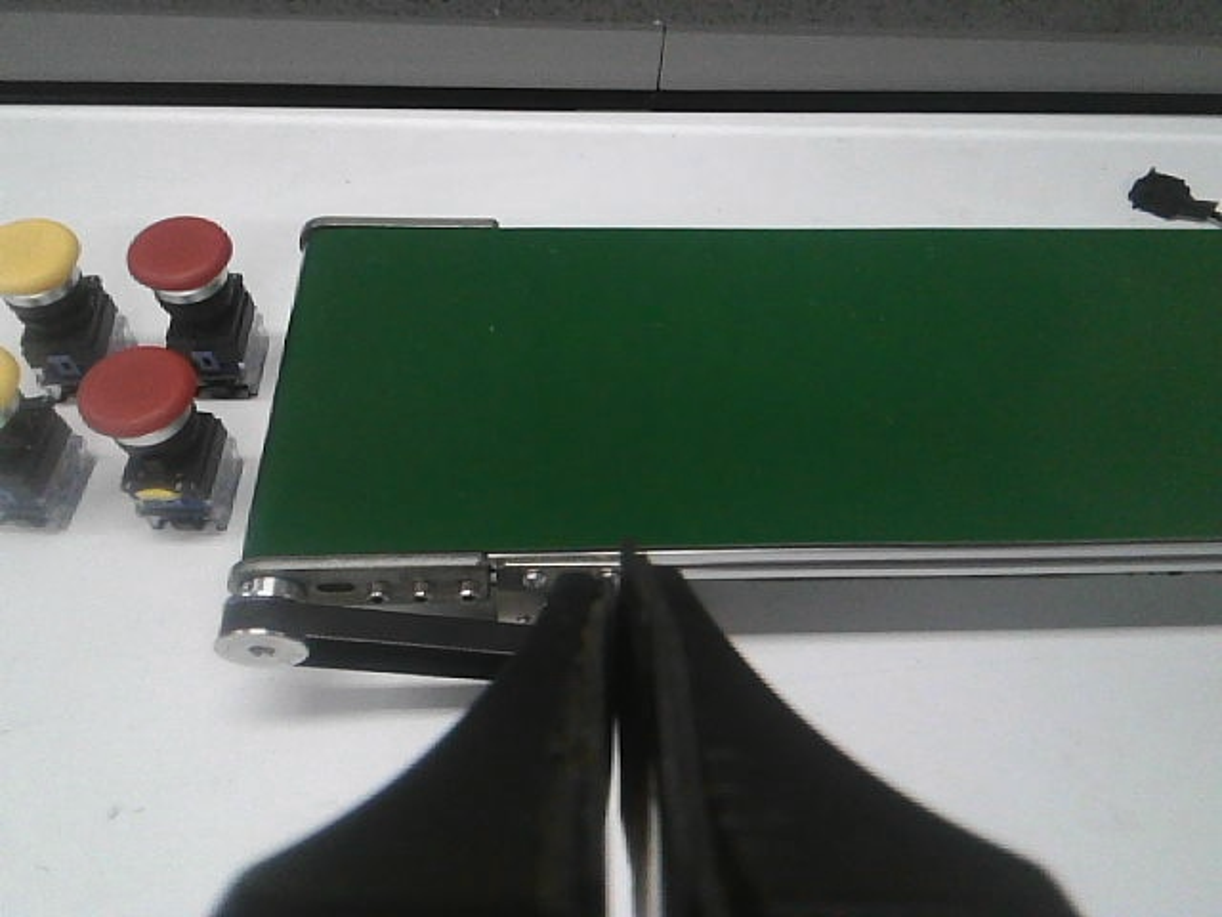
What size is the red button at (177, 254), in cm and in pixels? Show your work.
Real size ~ 3.8 cm
Endpoints: (128, 254), (231, 254)
Apparent size = 231 - 128 = 103 px
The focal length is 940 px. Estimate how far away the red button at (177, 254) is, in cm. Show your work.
Distance = focal length * real size / apparent size = 940 * 3.8 / 103 = 34.7 cm
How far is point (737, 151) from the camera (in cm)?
53.3
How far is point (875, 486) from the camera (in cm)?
32.8
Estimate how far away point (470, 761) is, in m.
0.070
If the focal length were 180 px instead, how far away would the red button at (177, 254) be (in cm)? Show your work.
Distance = focal length * real size / apparent size = 180 * 3.8 / 103 = 6.6 cm
